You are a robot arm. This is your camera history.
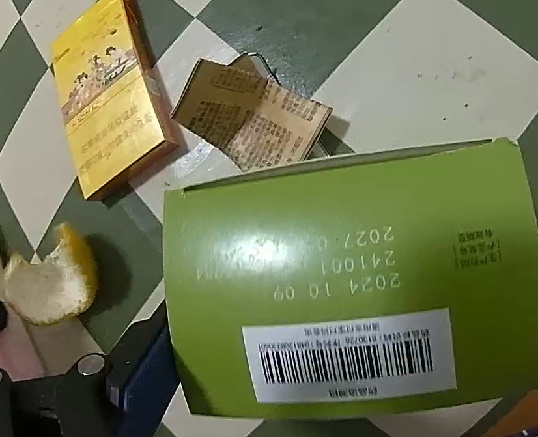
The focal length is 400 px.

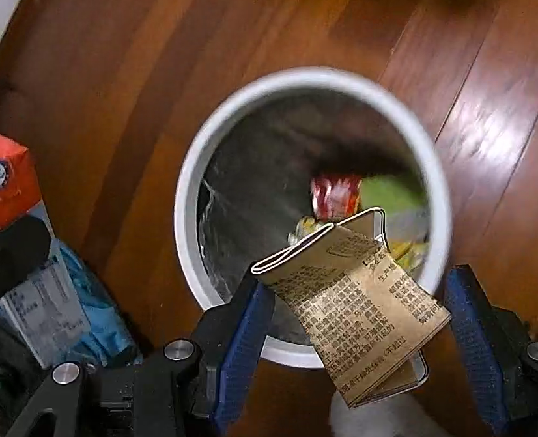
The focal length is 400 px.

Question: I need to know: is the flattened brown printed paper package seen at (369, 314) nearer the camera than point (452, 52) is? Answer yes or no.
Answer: yes

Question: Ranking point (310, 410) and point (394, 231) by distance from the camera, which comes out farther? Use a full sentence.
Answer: As for point (310, 410) and point (394, 231), the farther away is point (310, 410).

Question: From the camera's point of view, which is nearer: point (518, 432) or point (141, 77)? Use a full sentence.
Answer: Weighing point (518, 432) against point (141, 77) for camera distance, the nearer is point (518, 432).

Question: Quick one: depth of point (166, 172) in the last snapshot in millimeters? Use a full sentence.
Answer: The estimated depth of point (166, 172) in the last snapshot from the camera is 761 millimeters.

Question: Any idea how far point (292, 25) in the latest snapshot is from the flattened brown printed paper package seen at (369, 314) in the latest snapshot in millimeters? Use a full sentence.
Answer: In the real scene, point (292, 25) in the latest snapshot and the flattened brown printed paper package seen at (369, 314) in the latest snapshot are separated by 642 millimeters, point to point.

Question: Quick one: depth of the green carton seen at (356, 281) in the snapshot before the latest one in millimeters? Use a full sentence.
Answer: The scene depth at the green carton seen at (356, 281) in the snapshot before the latest one is 81 millimeters.

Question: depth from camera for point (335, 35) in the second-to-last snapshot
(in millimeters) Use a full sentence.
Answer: Along the camera's viewing axis, point (335, 35) in the second-to-last snapshot is 155 millimeters out.

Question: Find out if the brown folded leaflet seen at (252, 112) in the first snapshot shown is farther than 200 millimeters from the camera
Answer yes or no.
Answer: no

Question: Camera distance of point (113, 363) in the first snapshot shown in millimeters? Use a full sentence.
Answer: The z-distance from the camera to point (113, 363) in the first snapshot shown is 86 millimeters.

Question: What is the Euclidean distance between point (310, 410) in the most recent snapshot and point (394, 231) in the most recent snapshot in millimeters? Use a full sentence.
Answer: Measured point to point, point (310, 410) in the most recent snapshot and point (394, 231) in the most recent snapshot are 349 millimeters apart.

